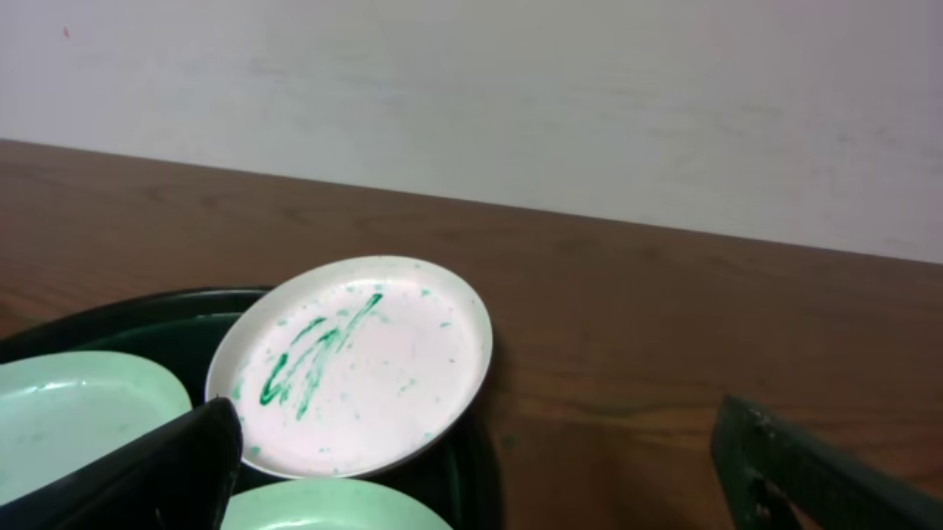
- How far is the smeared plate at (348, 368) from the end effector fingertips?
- My estimate: 9.6in.
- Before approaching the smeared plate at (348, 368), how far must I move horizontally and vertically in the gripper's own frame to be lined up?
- It's 3.2in left and 5.0in down.
